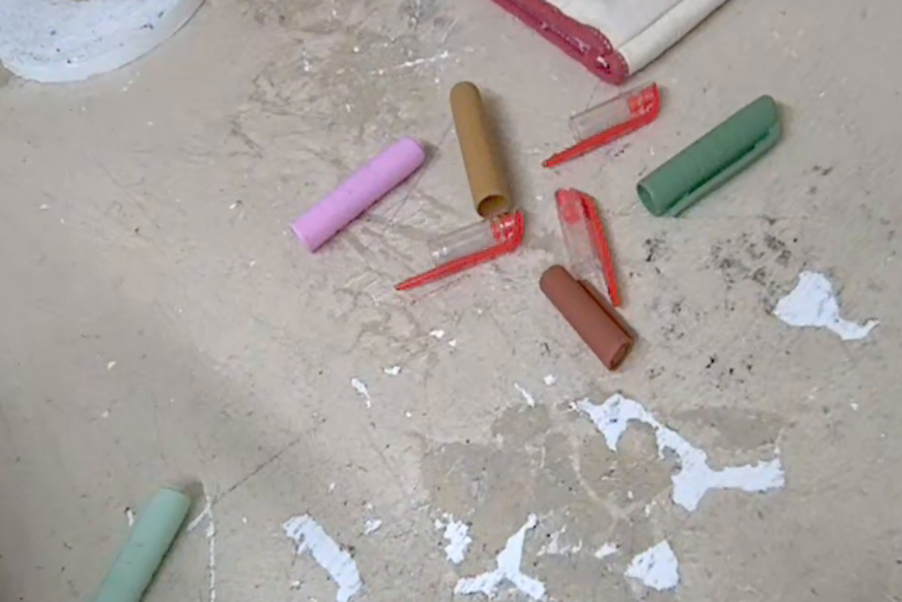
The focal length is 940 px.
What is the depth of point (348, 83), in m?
0.403
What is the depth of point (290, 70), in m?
0.414
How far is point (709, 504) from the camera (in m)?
0.284
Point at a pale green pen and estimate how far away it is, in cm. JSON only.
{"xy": [157, 527], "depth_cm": 30.9}
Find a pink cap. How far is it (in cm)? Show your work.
Position in the image: (399, 160)
Endpoints: (299, 239), (419, 145)
Size in pixels = √((419 - 299)² + (239 - 145)²) = 152 px
Actual size ≈ 5.7 cm
Distance = focal length · actual size / size in pixels = 940 · 5.7 / 152 = 35.2 cm
